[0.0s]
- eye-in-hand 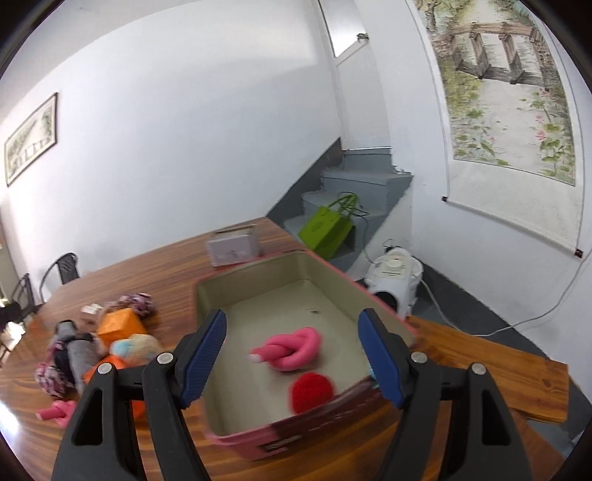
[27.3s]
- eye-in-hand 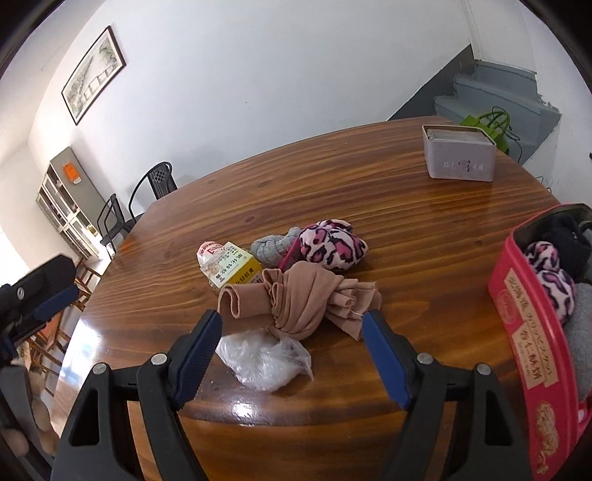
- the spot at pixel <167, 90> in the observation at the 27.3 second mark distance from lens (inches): 53.2
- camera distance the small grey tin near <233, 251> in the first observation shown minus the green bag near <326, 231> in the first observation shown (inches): -27.4
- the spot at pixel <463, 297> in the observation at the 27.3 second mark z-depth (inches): 5.8
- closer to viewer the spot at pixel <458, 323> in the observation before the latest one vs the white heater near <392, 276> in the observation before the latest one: white heater near <392, 276> in the observation before the latest one
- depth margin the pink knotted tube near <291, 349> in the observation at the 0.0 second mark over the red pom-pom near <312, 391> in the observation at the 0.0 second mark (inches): 2.8
